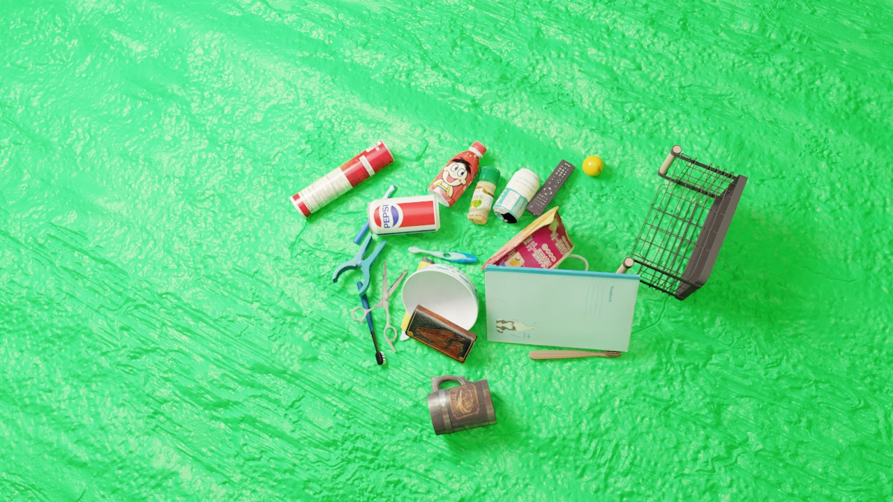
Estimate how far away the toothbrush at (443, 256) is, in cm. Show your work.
Edges: (408, 251), (477, 260)
Actual size across the view ≈ 13.4 cm
Size in the image = √((477 − 408)² + (260 − 251)²) = 70 px
Focal length ≈ 640 px
Distance = focal length × actual size ÷ size in the image = 640 × 13.4 ÷ 70 = 122.5 cm
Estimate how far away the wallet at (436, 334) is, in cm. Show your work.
Edges: (410, 318), (470, 350)
Actual size across the view ≈ 12.4 cm
Size in the image = √((470 − 410)² + (350 − 318)²) = 68 px
Distance = focal length × actual size ÷ size in the image = 640 × 12.4 ÷ 68 = 116.7 cm
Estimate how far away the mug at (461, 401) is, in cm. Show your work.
Edges: (428, 406), (493, 406)
Actual size across the view ≈ 11.5 cm
Size in the image = 493 − 428 = 65 px
Distance = focal length × actual size ÷ size in the image = 640 × 11.5 ÷ 65 = 113.2 cm
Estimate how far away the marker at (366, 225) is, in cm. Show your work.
Edges: (394, 184), (355, 243)
Actual size across the view ≈ 14.0 cm
Size in the image = √((394 − 355)² + (243 − 184)²) = 71 px
Distance = focal length × actual size ÷ size in the image = 640 × 14.0 ÷ 71 = 126.2 cm
